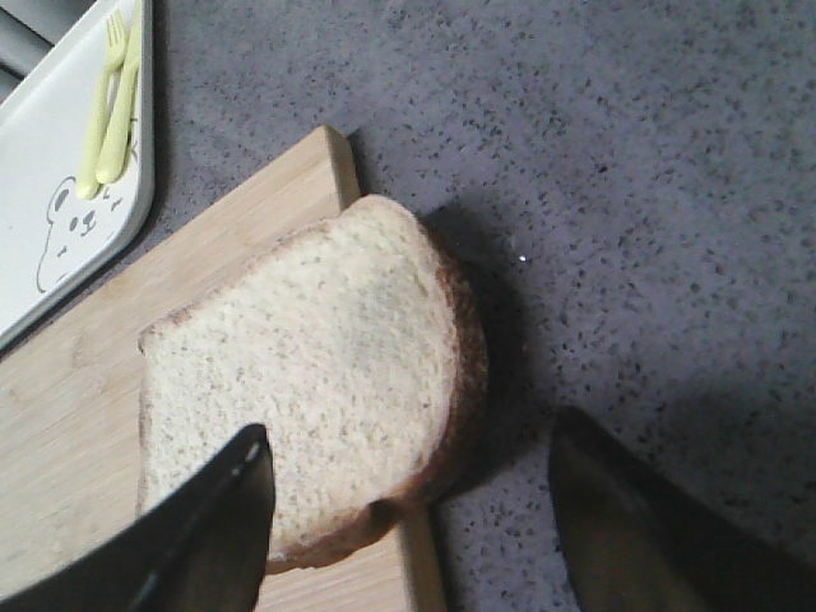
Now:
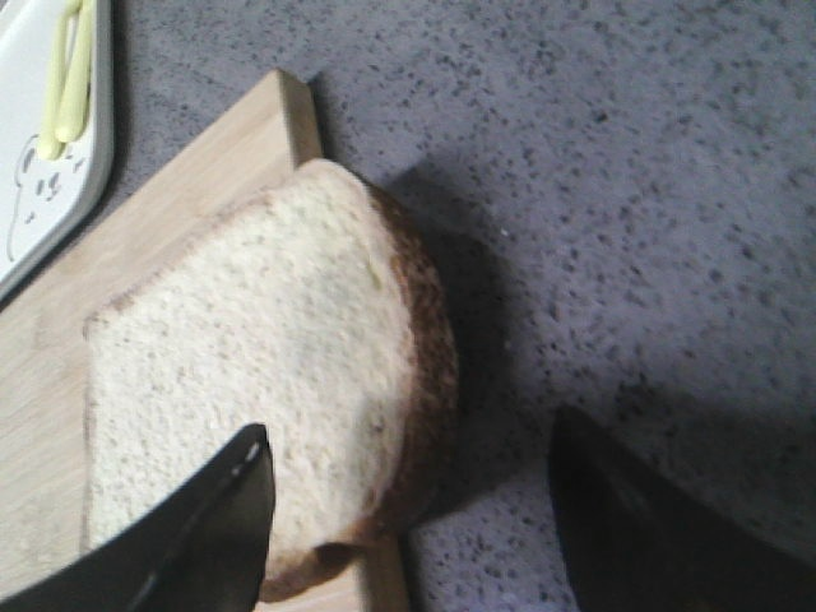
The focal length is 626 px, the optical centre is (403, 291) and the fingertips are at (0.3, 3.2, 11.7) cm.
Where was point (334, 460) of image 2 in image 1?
[386, 433]
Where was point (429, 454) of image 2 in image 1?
[468, 424]
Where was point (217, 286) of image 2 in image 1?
[276, 298]
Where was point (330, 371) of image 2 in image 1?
[382, 362]
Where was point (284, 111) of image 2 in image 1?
[332, 159]
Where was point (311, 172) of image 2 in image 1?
[366, 205]
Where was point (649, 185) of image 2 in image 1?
[642, 220]
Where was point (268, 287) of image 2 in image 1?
[325, 297]
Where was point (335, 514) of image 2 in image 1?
[388, 475]
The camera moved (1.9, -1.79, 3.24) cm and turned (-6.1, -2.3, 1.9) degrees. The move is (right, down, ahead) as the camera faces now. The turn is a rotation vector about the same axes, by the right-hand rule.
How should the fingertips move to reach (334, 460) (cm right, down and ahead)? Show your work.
Same point in image 1: (386, 433)
Lens distortion: small
Without the rotation = (386, 433) rotated by (6.1, 2.3, -1.9) degrees = (415, 364)
Disparity in y = 364 − 460 = -96 px
Pixels from centre = 364 − 291 = 73 px
Depth = (focal length × move down − pixels from centre × move ahead) ÷ disparity = (626 × (-1.79) − 73 × 3.24) ÷ (-96) = (-1120.54 − 236.52) ÷ (-96) = -1357.06 ÷ (-96) = 14.1 cm
Right of the camera = (x − centre x) × depth ÷ focal length = (334 − 403) × 14.1 ÷ 626 = -1.6 cm
Down from the camera = (y − centre y) × depth ÷ focal length = (460 − 291) × 14.1 ÷ 626 = 3.8 cm
From the fingertips = (right, down, depth) − fingertips = (-1.6, 3.8, 14.1) − (0.3, 3.2, 11.7) = (-1.9, 0.6, 2.4) cm
Is that point where the fingertips would close? no
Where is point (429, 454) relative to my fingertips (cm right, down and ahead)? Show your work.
Same point in image 1: (468, 424)
Lens distortion: small
Without the rotation = (468, 424) rotated by (6.1, 2.3, -1.9) degrees = (495, 354)
Disparity in y = 354 − 454 = -100 px
Pixels from centre = 354 − 291 = 63 px
Depth = (focal length × move down − pixels from centre × move ahead) ÷ disparity = (626 × (-1.79) − 63 × 3.24) ÷ (-100) = (-1120.54 − 204.12) ÷ (-100) = -1324.66 ÷ (-100) = 13.2 cm
Right of the camera = (x − centre x) × depth ÷ focal length = (429 − 403) × 13.2 ÷ 626 = 0.5 cm
Down from the camera = (y − centre y) × depth ÷ focal length = (454 − 291) × 13.2 ÷ 626 = 3.4 cm
From the fingertips = (right, down, depth) − fingertips = (0.5, 3.4, 13.2) − (0.3, 3.2, 11.7) = (0.2, 0.2, 1.5) cm
Is that point where the fingertips would close? maybe
